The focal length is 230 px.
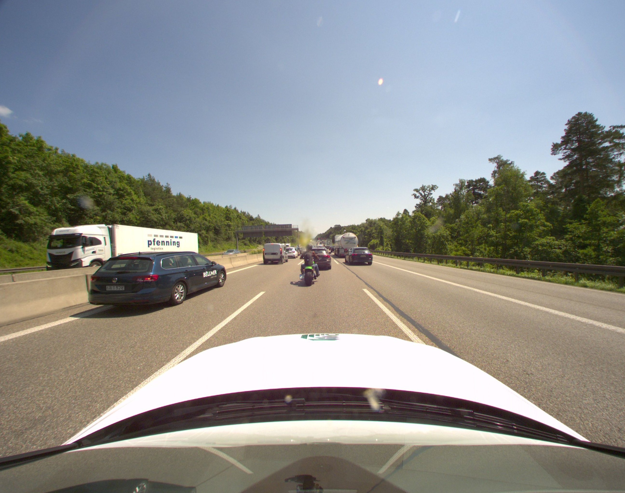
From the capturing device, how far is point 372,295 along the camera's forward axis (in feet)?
23.8

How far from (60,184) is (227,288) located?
44941 mm

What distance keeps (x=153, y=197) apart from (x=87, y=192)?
57.0ft

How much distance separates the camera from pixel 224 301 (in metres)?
6.57

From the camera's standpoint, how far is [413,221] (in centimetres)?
4859

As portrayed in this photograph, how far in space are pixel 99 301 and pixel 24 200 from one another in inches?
1515

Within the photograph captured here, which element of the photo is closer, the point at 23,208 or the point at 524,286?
the point at 524,286

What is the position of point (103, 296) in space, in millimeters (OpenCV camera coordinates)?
(-4723, 1129, 5184)

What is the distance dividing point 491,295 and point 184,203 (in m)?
77.2

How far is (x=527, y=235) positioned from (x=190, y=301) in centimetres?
3252

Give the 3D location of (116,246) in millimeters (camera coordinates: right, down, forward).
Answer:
(-17323, 152, 20254)

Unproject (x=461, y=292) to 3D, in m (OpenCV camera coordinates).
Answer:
(4.56, 1.47, 7.39)

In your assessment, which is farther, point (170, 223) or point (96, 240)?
point (170, 223)

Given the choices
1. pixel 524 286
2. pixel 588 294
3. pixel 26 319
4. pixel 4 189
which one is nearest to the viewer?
pixel 26 319

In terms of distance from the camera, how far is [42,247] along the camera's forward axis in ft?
96.2

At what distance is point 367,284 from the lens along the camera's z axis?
9.32 meters

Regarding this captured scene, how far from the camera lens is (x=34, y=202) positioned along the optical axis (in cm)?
3282

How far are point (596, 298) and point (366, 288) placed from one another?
6.12 meters

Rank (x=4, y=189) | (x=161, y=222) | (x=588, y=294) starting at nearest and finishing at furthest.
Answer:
(x=588, y=294), (x=4, y=189), (x=161, y=222)

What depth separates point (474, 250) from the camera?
3229 centimetres

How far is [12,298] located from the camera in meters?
5.01

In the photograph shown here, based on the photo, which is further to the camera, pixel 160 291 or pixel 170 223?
pixel 170 223

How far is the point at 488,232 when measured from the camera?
114 feet
